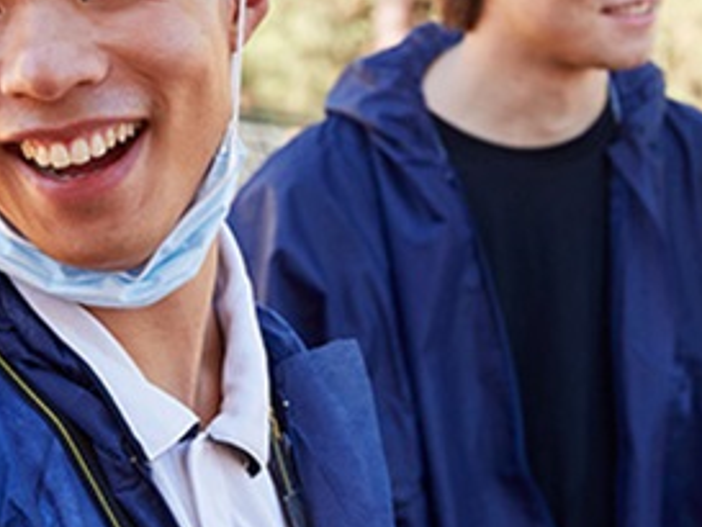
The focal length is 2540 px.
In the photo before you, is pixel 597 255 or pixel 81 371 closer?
pixel 81 371

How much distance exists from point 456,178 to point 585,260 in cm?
23

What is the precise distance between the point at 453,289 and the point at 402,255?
9 centimetres

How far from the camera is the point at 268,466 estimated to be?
2.06 metres

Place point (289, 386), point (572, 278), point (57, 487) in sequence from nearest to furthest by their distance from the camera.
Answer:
point (57, 487) < point (289, 386) < point (572, 278)

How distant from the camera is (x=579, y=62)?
3931 millimetres

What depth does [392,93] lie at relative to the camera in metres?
3.93

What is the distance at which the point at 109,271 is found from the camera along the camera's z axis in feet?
6.24

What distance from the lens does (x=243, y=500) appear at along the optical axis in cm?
199

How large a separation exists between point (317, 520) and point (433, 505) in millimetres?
1684

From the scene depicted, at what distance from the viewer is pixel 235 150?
2000mm

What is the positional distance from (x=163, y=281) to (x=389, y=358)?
1.84 meters

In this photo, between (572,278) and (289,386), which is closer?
(289,386)

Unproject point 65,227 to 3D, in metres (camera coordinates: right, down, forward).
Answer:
(-0.21, -0.03, 1.86)

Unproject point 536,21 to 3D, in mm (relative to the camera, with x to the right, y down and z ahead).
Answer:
(286, -374, 3933)

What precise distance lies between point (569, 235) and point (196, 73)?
206 cm

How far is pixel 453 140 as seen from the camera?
3.94 meters

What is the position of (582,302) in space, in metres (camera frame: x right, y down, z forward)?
(0.35, 0.06, 3.87)

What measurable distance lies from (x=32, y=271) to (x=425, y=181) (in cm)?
203

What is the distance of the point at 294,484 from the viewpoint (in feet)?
6.77

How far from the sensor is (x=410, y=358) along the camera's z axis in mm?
3759

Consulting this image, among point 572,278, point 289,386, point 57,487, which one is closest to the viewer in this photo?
point 57,487

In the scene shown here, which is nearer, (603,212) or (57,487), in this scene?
(57,487)
